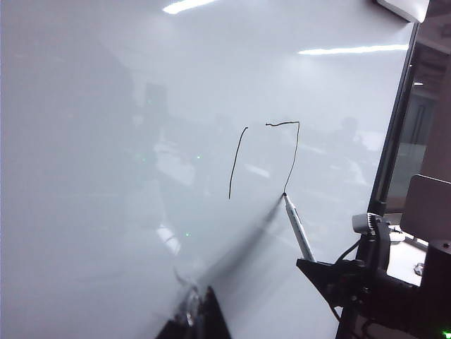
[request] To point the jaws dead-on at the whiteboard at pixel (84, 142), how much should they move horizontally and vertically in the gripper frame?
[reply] left: 0.141 m, down: 0.052 m
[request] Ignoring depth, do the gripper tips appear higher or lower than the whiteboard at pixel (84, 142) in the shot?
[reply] lower
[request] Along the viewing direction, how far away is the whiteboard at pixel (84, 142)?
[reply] approximately 0.322 m
